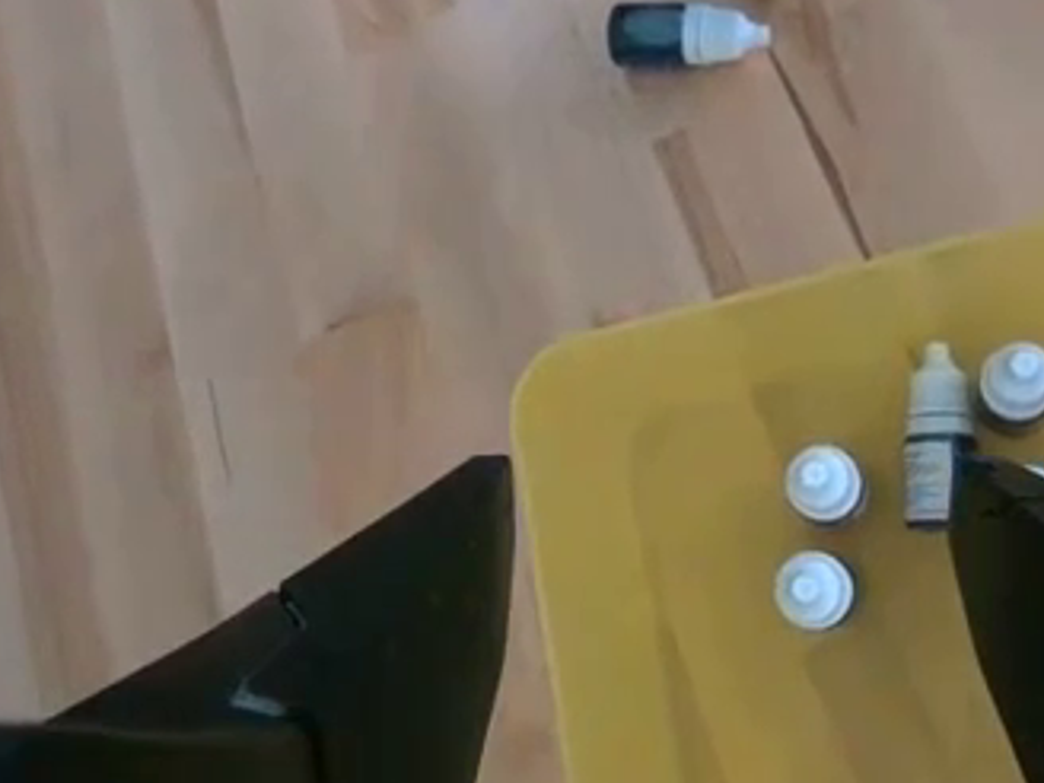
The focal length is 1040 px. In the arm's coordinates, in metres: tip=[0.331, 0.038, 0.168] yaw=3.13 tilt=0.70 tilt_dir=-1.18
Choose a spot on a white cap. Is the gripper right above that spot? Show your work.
White cap: at (813, 580)
Going straight down, the gripper lands at: (908, 580)
Gap right in the image ≈ -0.018 m
Gap up in the image ≈ -0.001 m
Image right, in the arm's axes = (cos(yaw), sin(yaw)) = (cos(3.13), sin(3.13)) = (-1.000, 0.012)
Image up, in the arm's axes = (-sin(yaw), cos(yaw)) = (-0.012, -1.000)
Move = gap right × image right + gap up × image up = -0.018 × (-1.000, 0.012) + (-0.001) × (-0.012, -1.000) = (0.018, 0.001) m
Target = tip + move = (0.331, 0.038) + (0.018, 0.001) = (0.349, 0.039) m
Length of the move = √(0.018² + 0.001²) = 0.018 m
Lined up (within 0.02 m)? 0.018 < 0.02, so yes
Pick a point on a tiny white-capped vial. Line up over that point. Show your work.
Tiny white-capped vial: at (1020, 370)
Going straight down, the gripper lands at: (908, 580)
Gap right in the image ≈ 0.031 m
Gap up in the image ≈ 0.045 m
Image right, in the arm's axes = (cos(yaw), sin(yaw)) = (cos(3.13), sin(3.13)) = (-1.000, 0.012)
Image up, in the arm's axes = (-sin(yaw), cos(yaw)) = (-0.012, -1.000)
Move = gap right × image right + gap up × image up = 0.031 × (-1.000, 0.012) + 0.045 × (-0.012, -1.000) = (-0.032, -0.045) m
Target = tip + move = (0.331, 0.038) + (-0.032, -0.045) = (0.299, -0.007) m
Length of the move = √((-0.032)² + (-0.045)²) = 0.055 m
Lined up to begin with (within 0.02 m)? 0.055 ≥ 0.02, so no
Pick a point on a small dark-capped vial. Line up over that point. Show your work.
Small dark-capped vial: at (666, 36)
Going straight down, the gripper lands at: (908, 580)
Gap right in the image ≈ -0.060 m
Gap up in the image ≈ 0.159 m
Image right, in the arm's axes = (cos(yaw), sin(yaw)) = (cos(3.13), sin(3.13)) = (-1.000, 0.012)
Image up, in the arm's axes = (-sin(yaw), cos(yaw)) = (-0.012, -1.000)
Move = gap right × image right + gap up × image up = -0.060 × (-1.000, 0.012) + 0.159 × (-0.012, -1.000) = (0.058, -0.160) m
Target = tip + move = (0.331, 0.038) + (0.058, -0.160) = (0.389, -0.122) m
Length of the move = √(0.058² + (-0.160)²) = 0.170 m
Lined up to begin with (within 0.02 m)? 0.170 ≥ 0.02, so no
